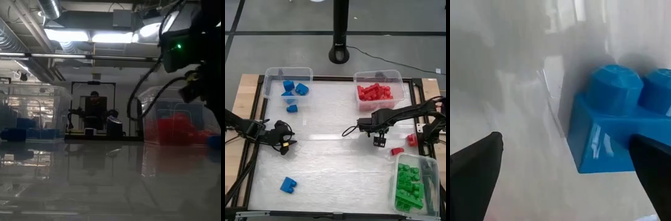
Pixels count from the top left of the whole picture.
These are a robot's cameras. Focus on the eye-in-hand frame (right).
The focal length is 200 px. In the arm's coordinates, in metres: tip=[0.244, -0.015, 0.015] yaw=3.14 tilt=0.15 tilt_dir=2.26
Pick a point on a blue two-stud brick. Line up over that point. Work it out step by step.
Blue two-stud brick: pixel (629, 119)
Where the gripper would land: (560, 118)
Error right in the picture ≈ 0.033 m
Error up in the picture ≈ 0.014 m
Picture right, in the arm's axes = (cos(yaw), sin(yaw)) = (cos(3.14), sin(3.14)) = (-1.000, 0.002)
Picture up, in the arm's axes = (-sin(yaw), cos(yaw)) = (-0.002, -1.000)
Move = error right × picture right + error up × picture up = 0.033 × (-1.000, 0.002) + 0.014 × (-0.002, -1.000) = (-0.033, -0.014) m
New position = tip + move = (0.244, -0.015) + (-0.033, -0.014) = (0.211, -0.029) m
Distance to move = √((-0.033)² + (-0.014)²) = 0.036 m
Lined up already (within 0.02 m)? 0.036 ≥ 0.02, so no
